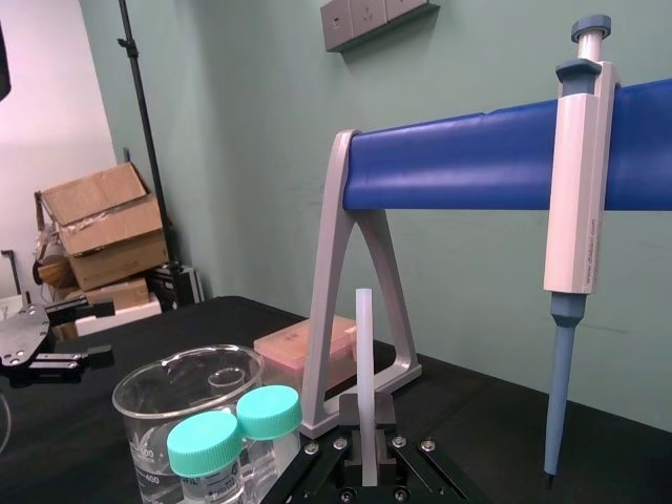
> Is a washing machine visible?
No
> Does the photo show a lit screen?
No
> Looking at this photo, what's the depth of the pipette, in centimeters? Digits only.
20.7
